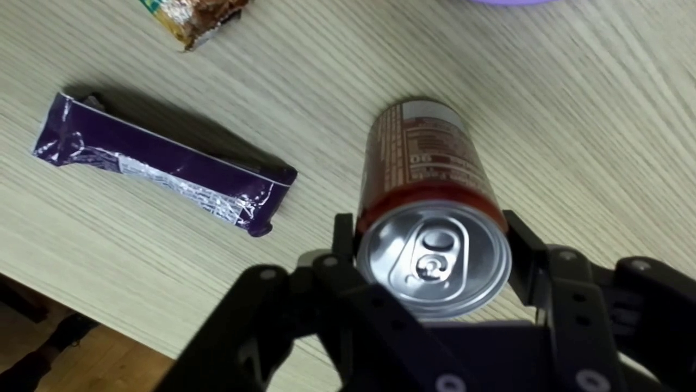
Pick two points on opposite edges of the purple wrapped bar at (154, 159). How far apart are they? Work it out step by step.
Real size ≈ 13.3 cm
Edges: (45, 121), (279, 204)
Apparent size = √((279 - 45)² + (204 - 121)²) = 248 px
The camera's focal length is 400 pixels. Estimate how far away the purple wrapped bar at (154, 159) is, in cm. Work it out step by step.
Depth = focal length × real size / apparent size = 400 × 13.3 / 248 = 21.5 cm
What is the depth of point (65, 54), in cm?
22.2
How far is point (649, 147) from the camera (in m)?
0.22
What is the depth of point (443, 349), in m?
0.08
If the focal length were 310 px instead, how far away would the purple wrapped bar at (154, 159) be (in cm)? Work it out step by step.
Depth = focal length × real size / apparent size = 310 × 13.3 / 248 = 16.6 cm
